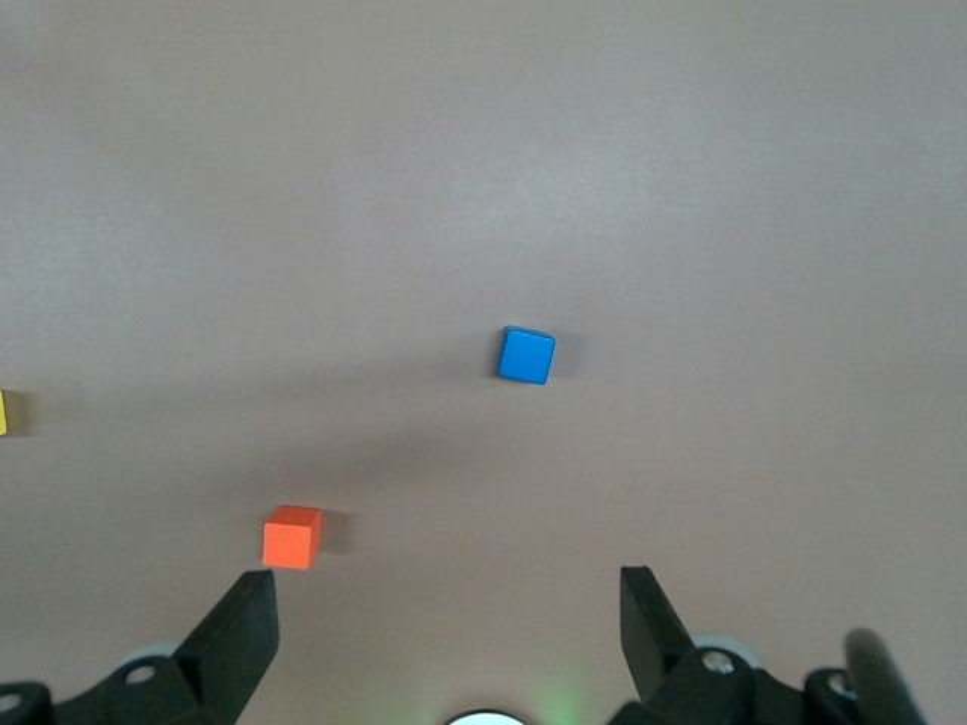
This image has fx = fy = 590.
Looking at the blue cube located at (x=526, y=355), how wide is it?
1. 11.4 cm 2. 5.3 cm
2

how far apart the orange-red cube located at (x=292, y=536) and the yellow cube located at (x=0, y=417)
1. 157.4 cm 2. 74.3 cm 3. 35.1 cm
3

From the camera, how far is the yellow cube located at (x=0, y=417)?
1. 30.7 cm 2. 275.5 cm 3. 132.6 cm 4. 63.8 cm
4

